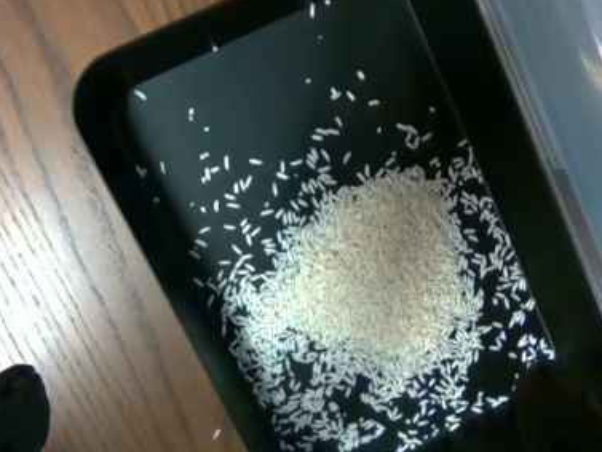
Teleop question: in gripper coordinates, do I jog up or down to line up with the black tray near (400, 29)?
up
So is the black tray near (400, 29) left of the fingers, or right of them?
right
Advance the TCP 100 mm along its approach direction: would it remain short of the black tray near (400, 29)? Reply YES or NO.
YES
